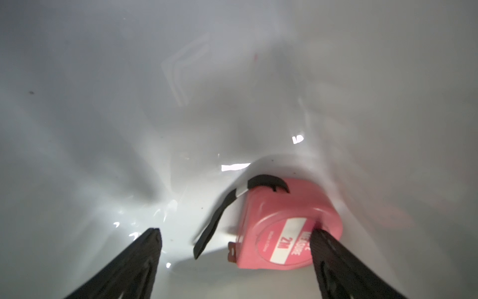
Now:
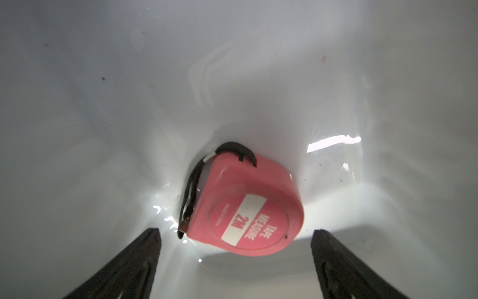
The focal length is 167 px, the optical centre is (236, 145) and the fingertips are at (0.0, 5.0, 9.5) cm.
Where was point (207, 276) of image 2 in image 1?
[178, 280]
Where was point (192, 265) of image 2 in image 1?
[163, 271]
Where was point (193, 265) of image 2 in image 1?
[164, 271]
